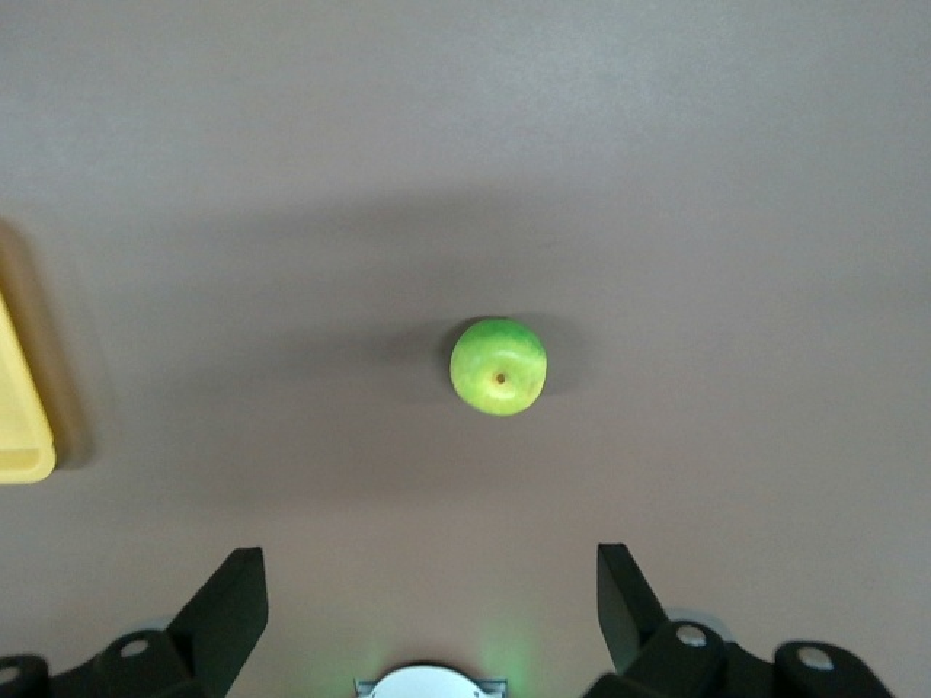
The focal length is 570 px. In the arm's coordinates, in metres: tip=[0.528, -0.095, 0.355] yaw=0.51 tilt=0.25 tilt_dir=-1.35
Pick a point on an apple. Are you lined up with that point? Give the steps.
Apple: pixel (499, 356)
Where the gripper would land: (480, 279)
Offset right in the picture ≈ 0.017 m
Offset up in the picture ≈ -0.051 m
Picture right, in the arm's axes = (cos(yaw), sin(yaw)) = (cos(0.51), sin(0.51)) = (0.873, 0.488)
Picture up, in the arm's axes = (-sin(yaw), cos(yaw)) = (-0.488, 0.873)
Move = offset right * picture right + offset up * picture up = 0.017 * (0.873, 0.488) + (-0.051) * (-0.488, 0.873) = (0.040, -0.036) m
New position = tip + move = (0.528, -0.095) + (0.040, -0.036) = (0.568, -0.131) m
Length of the move = sqrt(0.040^2 + (-0.036)^2) = 0.054 m
Lined up (within 0.02 m)? 0.054 >= 0.02, so no
